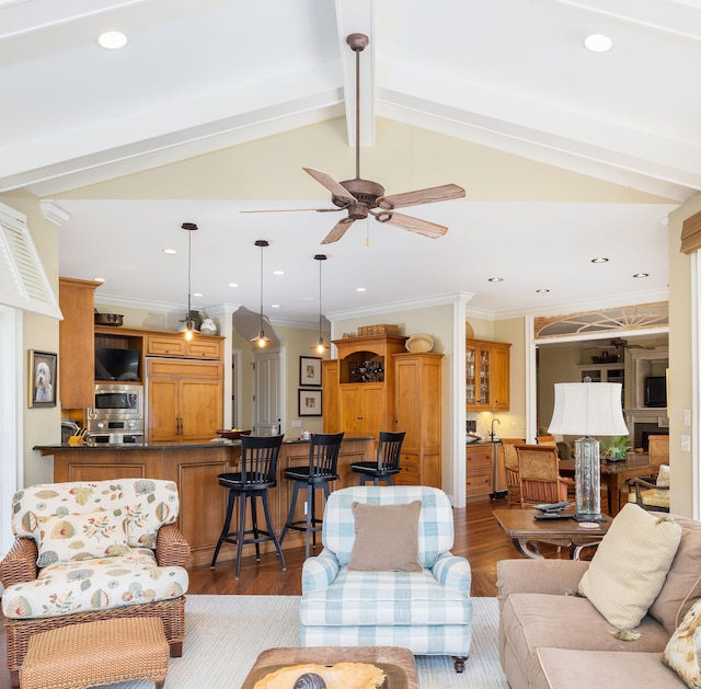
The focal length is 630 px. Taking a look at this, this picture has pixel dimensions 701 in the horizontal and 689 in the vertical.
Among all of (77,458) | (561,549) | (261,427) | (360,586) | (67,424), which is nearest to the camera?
(360,586)

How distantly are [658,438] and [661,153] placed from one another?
4360 mm

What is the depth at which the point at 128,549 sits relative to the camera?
3.56 m

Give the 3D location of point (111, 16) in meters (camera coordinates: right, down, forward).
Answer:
(-1.10, -1.51, 2.88)

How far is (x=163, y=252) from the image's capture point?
570 cm

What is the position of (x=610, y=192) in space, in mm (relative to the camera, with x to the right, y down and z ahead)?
(1749, -1024, 4211)

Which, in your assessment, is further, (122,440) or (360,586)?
(122,440)

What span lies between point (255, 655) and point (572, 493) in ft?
17.7

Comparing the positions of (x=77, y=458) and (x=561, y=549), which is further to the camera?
(x=561, y=549)

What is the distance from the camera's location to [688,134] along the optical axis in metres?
3.70

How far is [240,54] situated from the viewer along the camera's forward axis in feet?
11.4

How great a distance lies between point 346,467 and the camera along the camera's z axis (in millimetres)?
6090

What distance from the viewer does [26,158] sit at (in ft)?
12.7

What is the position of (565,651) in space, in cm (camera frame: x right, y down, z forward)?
(74, 106, 216)

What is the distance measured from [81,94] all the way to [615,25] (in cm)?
284

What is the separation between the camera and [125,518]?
3.66 meters

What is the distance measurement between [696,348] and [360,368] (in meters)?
5.49

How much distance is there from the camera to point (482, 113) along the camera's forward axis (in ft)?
12.2

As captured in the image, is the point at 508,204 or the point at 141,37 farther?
the point at 508,204

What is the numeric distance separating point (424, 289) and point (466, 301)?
2.19 feet

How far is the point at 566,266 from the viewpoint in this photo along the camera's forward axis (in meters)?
6.23

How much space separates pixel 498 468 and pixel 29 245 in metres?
6.60

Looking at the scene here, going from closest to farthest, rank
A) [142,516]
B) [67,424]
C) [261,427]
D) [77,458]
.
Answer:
1. [142,516]
2. [77,458]
3. [67,424]
4. [261,427]
